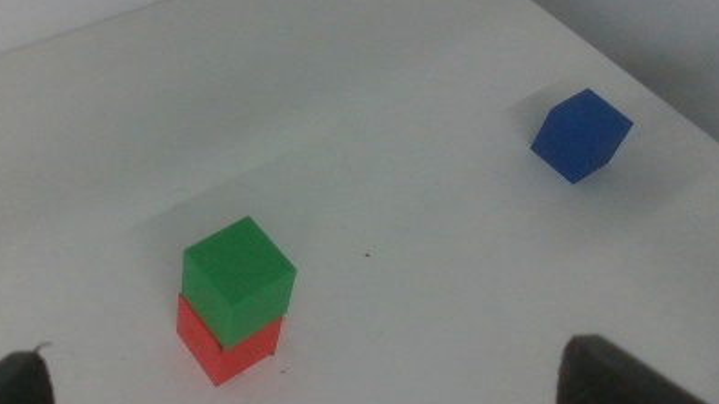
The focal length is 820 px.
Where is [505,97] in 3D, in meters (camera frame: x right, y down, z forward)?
(0.134, -0.097, 0.775)

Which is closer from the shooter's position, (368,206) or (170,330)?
(170,330)

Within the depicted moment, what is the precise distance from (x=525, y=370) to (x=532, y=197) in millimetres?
164

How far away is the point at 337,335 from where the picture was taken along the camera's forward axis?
0.587m

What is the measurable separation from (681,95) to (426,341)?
0.563 m

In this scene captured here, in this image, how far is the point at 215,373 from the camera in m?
0.538

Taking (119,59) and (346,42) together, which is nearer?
(119,59)

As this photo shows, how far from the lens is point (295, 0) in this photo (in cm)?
81.9

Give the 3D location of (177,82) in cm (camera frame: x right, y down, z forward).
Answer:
(-16.2, -10.7, 72.3)

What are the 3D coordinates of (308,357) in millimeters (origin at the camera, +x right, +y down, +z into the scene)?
(-35, 108, 572)

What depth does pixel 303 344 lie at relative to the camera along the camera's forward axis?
1.894 feet

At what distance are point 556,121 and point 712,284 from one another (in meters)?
0.176

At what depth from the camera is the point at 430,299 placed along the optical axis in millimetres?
620

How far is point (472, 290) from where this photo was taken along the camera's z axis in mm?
632

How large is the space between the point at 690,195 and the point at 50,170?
1.755 feet

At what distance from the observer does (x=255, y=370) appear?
1.834ft

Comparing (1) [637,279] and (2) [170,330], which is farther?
(1) [637,279]

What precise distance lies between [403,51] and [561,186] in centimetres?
20.0

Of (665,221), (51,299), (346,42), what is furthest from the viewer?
(346,42)

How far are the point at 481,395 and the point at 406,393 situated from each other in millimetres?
52

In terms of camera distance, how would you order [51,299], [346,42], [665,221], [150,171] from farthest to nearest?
[346,42]
[665,221]
[150,171]
[51,299]

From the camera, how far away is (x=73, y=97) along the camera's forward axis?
0.692 metres

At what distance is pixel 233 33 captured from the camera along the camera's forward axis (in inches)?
30.49
